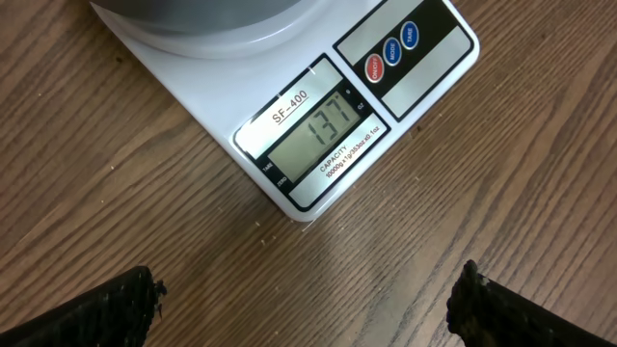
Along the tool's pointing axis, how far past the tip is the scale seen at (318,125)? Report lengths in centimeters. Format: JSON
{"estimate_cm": 9.1}
